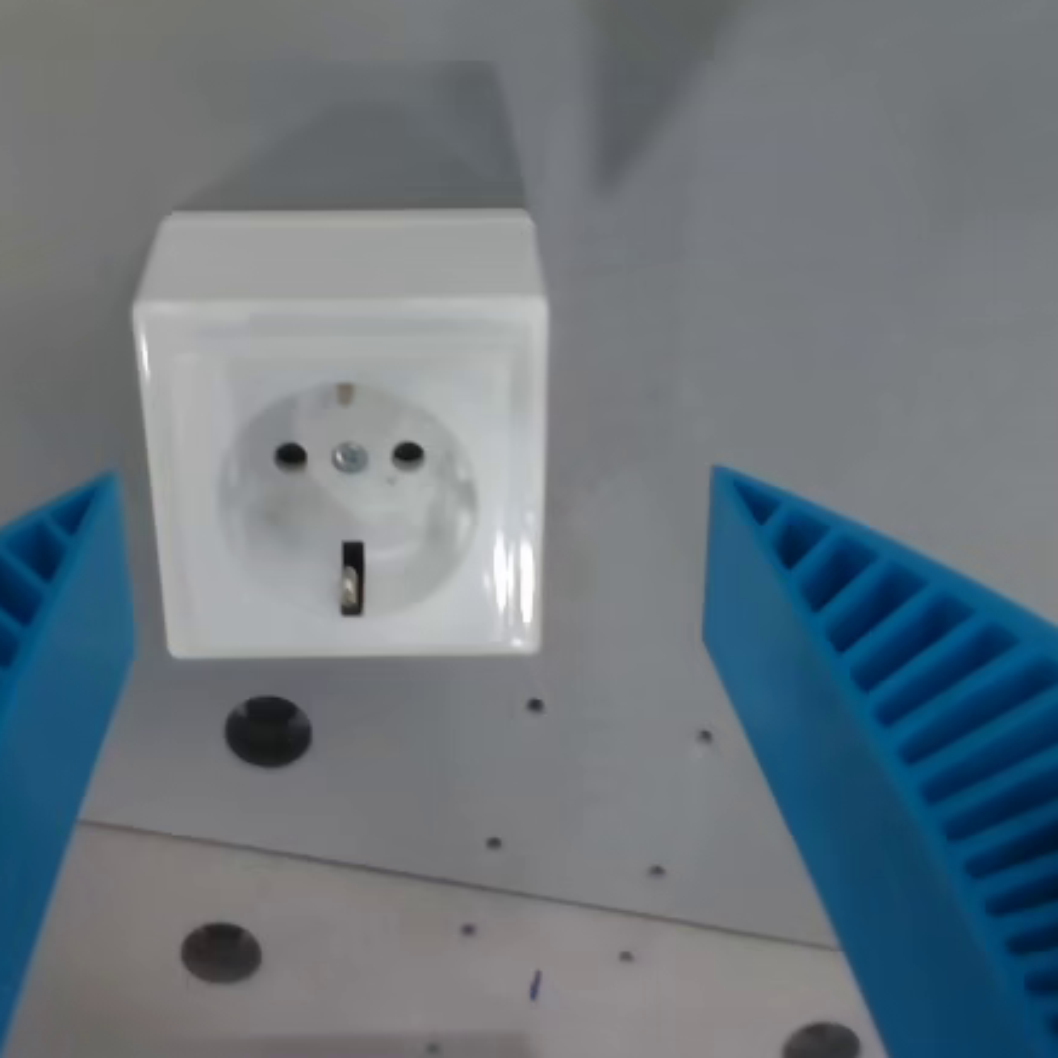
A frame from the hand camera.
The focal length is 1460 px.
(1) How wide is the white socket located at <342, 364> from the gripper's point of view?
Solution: 6.0 cm
